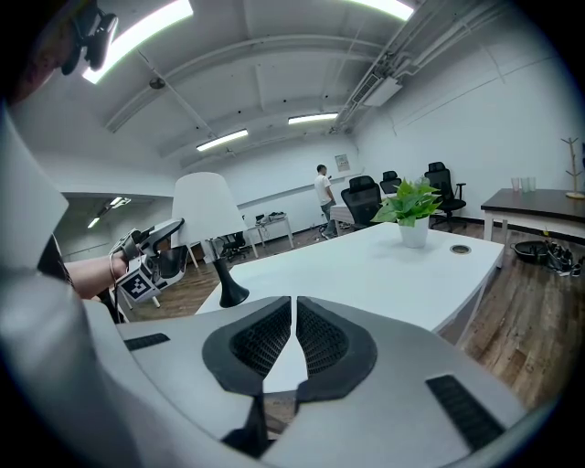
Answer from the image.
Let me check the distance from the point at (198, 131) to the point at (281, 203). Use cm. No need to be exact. 310 centimetres
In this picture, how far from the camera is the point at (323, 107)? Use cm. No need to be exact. 280 centimetres
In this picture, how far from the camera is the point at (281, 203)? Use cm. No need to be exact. 440 centimetres
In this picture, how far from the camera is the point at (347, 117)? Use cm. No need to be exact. 314 centimetres
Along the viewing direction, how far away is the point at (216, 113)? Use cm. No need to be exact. 234 centimetres
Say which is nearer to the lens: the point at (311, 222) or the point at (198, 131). the point at (198, 131)
